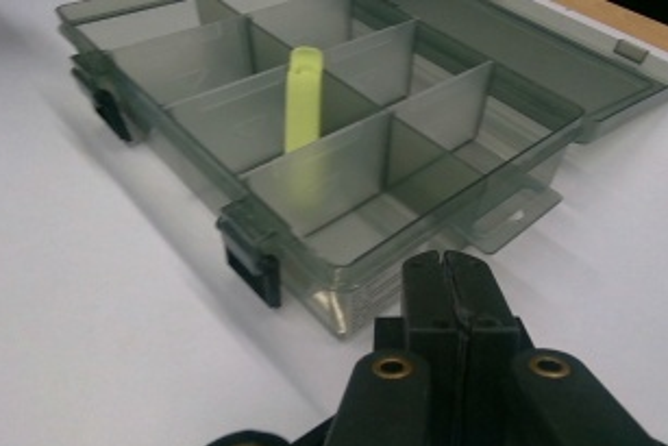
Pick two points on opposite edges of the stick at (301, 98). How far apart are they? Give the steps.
Physical span: about 1.3 cm
Edges: (285, 98), (319, 99)
Span in the image = sqrt((319 - 285)^2 + (99 - 98)^2) = 34 px
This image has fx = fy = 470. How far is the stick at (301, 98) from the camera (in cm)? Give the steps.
Depth = focal length * physical span / span in the image = 470 * 1.3 / 34 = 18.0 cm
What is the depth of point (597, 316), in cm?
17.6
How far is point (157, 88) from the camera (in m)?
0.209
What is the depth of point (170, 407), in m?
0.141
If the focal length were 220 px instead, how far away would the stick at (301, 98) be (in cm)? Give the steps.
Depth = focal length * physical span / span in the image = 220 * 1.3 / 34 = 8.4 cm
